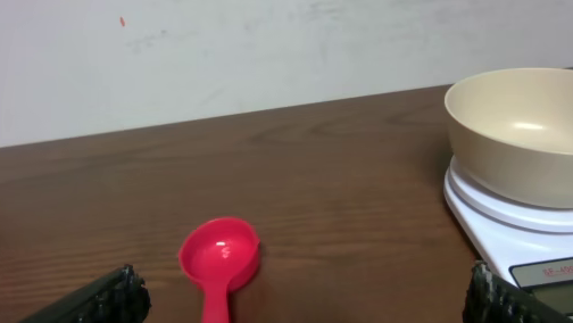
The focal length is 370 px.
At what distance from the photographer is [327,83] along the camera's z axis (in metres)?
0.60

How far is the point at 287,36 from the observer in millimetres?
562

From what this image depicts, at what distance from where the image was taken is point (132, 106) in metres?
0.61

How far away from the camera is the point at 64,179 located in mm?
514

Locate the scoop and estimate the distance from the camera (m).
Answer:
(219, 256), 0.325 m

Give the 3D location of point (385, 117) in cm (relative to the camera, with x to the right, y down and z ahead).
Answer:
(14.6, -6.4, 53.4)

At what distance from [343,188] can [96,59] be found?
1.412 ft

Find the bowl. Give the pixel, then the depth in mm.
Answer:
[563, 139], 343 mm

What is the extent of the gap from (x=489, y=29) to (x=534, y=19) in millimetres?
75

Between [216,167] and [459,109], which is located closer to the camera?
[459,109]

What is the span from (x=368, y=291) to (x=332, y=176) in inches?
6.45

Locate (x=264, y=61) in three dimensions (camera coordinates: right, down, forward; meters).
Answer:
(-0.034, -0.155, 0.580)

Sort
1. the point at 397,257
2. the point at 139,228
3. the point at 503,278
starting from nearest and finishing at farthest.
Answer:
the point at 503,278 → the point at 397,257 → the point at 139,228

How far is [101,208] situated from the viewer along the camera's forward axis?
440mm

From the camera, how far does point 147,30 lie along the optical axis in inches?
21.78

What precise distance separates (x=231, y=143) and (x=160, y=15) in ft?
0.70

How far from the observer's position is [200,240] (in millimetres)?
325

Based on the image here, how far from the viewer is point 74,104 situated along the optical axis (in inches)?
23.90

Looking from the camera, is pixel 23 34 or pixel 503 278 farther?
pixel 23 34
